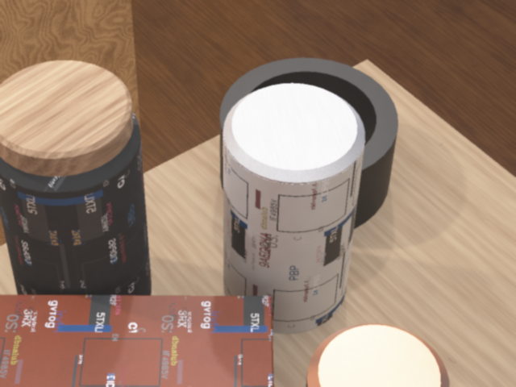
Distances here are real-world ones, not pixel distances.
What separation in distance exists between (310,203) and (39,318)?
5.50 inches

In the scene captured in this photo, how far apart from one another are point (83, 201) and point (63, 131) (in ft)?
0.107

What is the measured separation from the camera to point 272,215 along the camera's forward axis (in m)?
0.527

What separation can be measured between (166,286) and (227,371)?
10.8 cm

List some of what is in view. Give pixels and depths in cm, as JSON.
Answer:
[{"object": "jar", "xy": [72, 182], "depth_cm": 50.1}]

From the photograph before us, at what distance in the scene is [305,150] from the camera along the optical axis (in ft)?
1.697

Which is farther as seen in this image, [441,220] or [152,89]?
[152,89]

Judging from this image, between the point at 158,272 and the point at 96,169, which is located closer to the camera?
the point at 96,169

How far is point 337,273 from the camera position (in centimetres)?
57.3

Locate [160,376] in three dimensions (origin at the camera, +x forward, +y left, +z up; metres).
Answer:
(0.517, 0.044, -0.083)

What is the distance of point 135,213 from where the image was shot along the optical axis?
54.1 cm

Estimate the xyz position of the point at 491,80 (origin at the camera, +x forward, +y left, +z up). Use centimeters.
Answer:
(199.0, -40.7, 19.8)

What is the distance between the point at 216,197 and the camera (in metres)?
0.662

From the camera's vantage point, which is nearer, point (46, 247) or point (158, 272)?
point (46, 247)

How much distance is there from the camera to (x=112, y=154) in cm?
50.4

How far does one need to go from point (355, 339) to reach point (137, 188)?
5.92 inches

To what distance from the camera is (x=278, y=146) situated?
519mm

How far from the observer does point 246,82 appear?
2.164 feet
